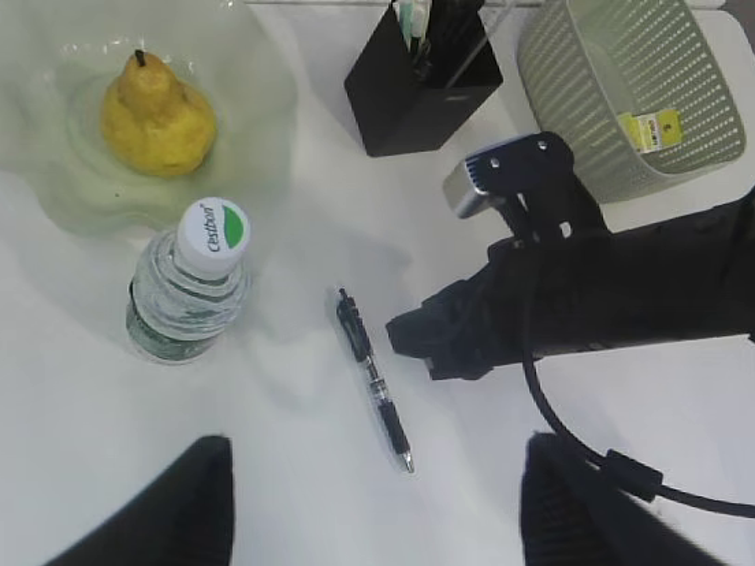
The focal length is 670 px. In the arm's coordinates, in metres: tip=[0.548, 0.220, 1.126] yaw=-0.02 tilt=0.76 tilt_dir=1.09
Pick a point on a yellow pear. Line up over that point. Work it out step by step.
Yellow pear: pixel (157, 122)
Spot straight below the gripper: (157, 505)
Error right in the image: about -0.029 m
Error up in the image: about 0.237 m
Image right, in the arm's axes = (cos(yaw), sin(yaw)) = (cos(-0.02), sin(-0.02)) = (1.000, -0.020)
Image up, in the arm's axes = (-sin(yaw), cos(yaw)) = (0.020, 1.000)
Move = error right * image right + error up * image up = -0.029 * (1.000, -0.020) + 0.237 * (0.020, 1.000) = (-0.024, 0.238) m
New position = tip + move = (0.548, 0.220) + (-0.024, 0.238) = (0.524, 0.458) m
Length of the move = sqrt((-0.024)^2 + 0.238^2) = 0.239 m
Already lined up (within 0.02 m)? 0.239 >= 0.02, so no
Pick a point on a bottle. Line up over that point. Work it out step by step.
Bottle: pixel (189, 287)
Spot straight below the gripper: (157, 505)
Error right in the image: about -0.010 m, ignoring height (the point only appears right of the landing spot because of the viewpoint)
Error up in the image: about 0.102 m
Image right, in the arm's axes = (cos(yaw), sin(yaw)) = (cos(-0.02), sin(-0.02)) = (1.000, -0.020)
Image up, in the arm's axes = (-sin(yaw), cos(yaw)) = (0.020, 1.000)
Move = error right * image right + error up * image up = -0.010 * (1.000, -0.020) + 0.102 * (0.020, 1.000) = (-0.008, 0.102) m
New position = tip + move = (0.548, 0.220) + (-0.008, 0.102) = (0.540, 0.322) m
Length of the move = sqrt((-0.008)^2 + 0.102^2) = 0.102 m
Already lined up (within 0.02 m)? 0.102 >= 0.02, so no
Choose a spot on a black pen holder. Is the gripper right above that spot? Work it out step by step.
Black pen holder: pixel (404, 115)
Spot straight below the gripper: (157, 505)
Error right in the image: about 0.145 m
Error up in the image: about 0.285 m
Image right, in the arm's axes = (cos(yaw), sin(yaw)) = (cos(-0.02), sin(-0.02)) = (1.000, -0.020)
Image up, in the arm's axes = (-sin(yaw), cos(yaw)) = (0.020, 1.000)
Move = error right * image right + error up * image up = 0.145 * (1.000, -0.020) + 0.285 * (0.020, 1.000) = (0.151, 0.282) m
New position = tip + move = (0.548, 0.220) + (0.151, 0.282) = (0.699, 0.502) m
Length of the move = sqrt(0.151^2 + 0.282^2) = 0.320 m
Lined up (within 0.02 m)? 0.320 >= 0.02, so no
